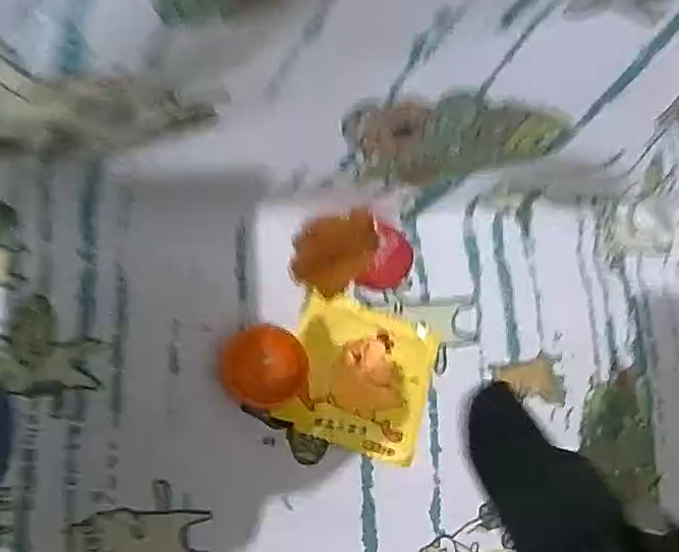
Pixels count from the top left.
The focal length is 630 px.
Find out if the red cap @ (387, 255) is farther than 0.5 meters from the camera
no
Please report the distance between the lens and the brownish-orange scrap.
0.251 meters
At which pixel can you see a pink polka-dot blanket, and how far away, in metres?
I can't spot any pink polka-dot blanket.
distance camera the yellow square wrapper
0.242 meters
orange cap visible?
yes
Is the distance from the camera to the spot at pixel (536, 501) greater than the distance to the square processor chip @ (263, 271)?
I can't spot any square processor chip.
